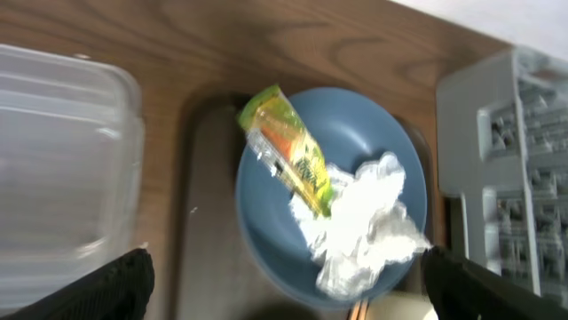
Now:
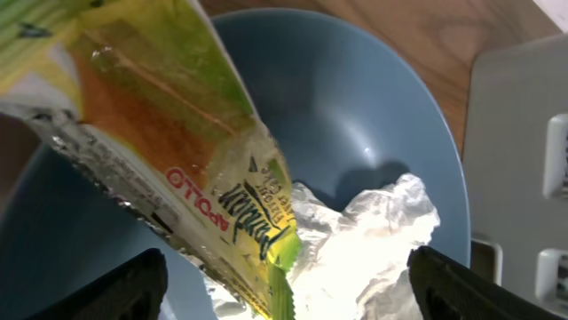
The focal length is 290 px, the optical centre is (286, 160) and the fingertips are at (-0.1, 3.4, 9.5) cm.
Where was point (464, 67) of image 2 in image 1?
[429, 90]
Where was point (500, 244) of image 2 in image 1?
[463, 191]
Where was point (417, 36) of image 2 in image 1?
[392, 79]
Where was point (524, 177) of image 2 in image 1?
[470, 149]
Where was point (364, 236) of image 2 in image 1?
[365, 184]
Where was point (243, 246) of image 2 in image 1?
[306, 186]
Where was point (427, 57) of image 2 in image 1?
[402, 89]
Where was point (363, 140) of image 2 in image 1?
[360, 140]
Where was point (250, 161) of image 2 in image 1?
[305, 147]
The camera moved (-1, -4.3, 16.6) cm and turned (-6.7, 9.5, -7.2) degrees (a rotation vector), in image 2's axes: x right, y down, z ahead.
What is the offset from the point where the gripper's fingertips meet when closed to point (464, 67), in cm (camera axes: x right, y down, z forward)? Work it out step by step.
Match in image 1: (429, 90)
Lens distortion: small
Corrected for the turn = (429, 90) rotated by (6.7, -9.5, 7.2) degrees = (386, 74)
Shift in x = 386 - 464 = -78 px
Pixels from centre = 386 - 286 = 100 px
Depth = (focal length · move right - pixels from centre · move ahead) / shift = (290 · (-1) - 100 · 16.6) / (-78) = (-290 - 1660) / (-78) = -1950 / (-78) = 25.0 cm
Right of the camera ≈ 15.6 cm
Down from the camera ≈ -8.2 cm
Offset = (right, down, depth) - fingertips = (15.6, -8.2, 25.0) - (-0.1, 3.4, 9.5) = (15.7, -11.6, 15.5) cm
Would the fingertips close on that exact spot? no
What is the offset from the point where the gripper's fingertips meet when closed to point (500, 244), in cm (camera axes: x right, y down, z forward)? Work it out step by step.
Match in image 1: (463, 191)
Lens distortion: small
Corrected for the turn = (463, 191) rotated by (6.7, -9.5, 7.2) degrees = (399, 173)
Shift in x = 399 - 500 = -101 px
Pixels from centre = 399 - 286 = 113 px
Depth = (focal length · move right - pixels from centre · move ahead) / shift = (290 · (-1) - 113 · 16.6) / (-101) = (-290 - 1875.8) / (-101) = -2165.8 / (-101) = 21.4 cm
Right of the camera ≈ 16.0 cm
Down from the camera ≈ 6.3 cm
Offset = (right, down, depth) - fingertips = (16.0, 6.3, 21.4) - (-0.1, 3.4, 9.5) = (16.1, 2.9, 11.9) cm
Would the fingertips close on that exact spot? no
